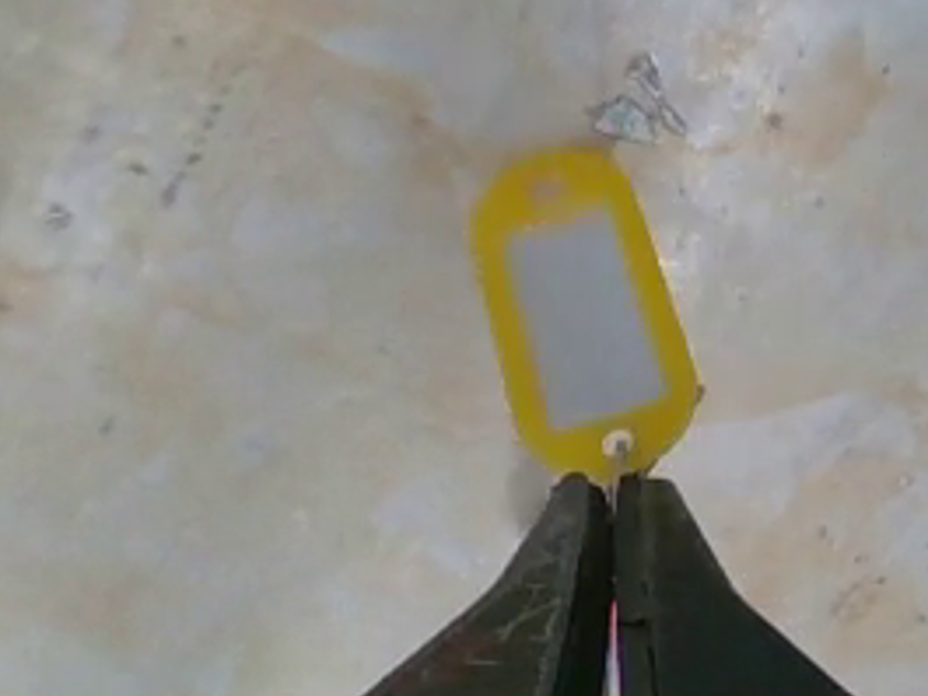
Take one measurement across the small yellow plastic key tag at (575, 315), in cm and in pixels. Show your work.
True size ≈ 2.4 cm
Opposite edges: (493, 339), (665, 290)
Apparent size = √((665 - 493)² + (339 - 290)²) = 179 px
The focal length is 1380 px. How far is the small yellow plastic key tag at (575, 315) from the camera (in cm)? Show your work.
Depth = focal length · true size / apparent size = 1380 · 2.4 / 179 = 18.5 cm
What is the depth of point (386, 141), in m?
0.178
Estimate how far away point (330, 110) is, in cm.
17.5
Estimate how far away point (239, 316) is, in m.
0.184
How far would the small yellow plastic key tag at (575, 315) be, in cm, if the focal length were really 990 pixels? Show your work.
Depth = focal length · true size / apparent size = 990 · 2.4 / 179 = 13.3 cm
